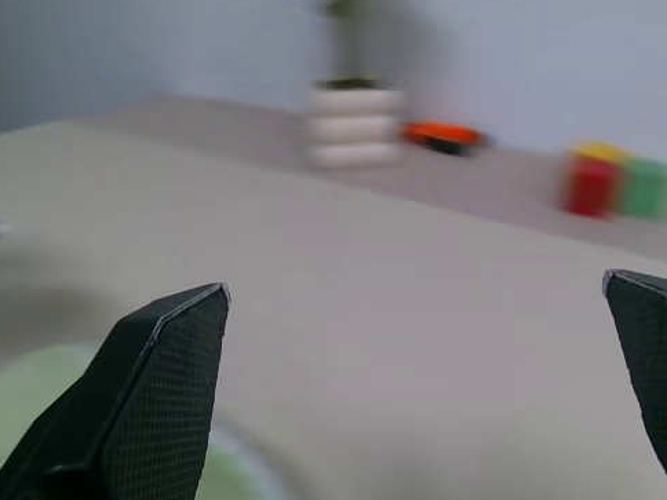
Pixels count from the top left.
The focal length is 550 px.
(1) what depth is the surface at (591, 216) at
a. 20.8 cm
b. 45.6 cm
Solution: b.
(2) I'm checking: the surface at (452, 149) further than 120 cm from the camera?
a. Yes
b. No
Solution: b.
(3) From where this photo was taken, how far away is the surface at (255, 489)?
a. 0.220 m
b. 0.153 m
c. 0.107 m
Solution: a.
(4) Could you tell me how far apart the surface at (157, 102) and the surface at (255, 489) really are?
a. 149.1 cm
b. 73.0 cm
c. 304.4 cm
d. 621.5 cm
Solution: b.
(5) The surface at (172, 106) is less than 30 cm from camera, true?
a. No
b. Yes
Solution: a.
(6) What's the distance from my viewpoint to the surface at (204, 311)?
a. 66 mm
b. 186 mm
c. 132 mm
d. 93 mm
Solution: d.
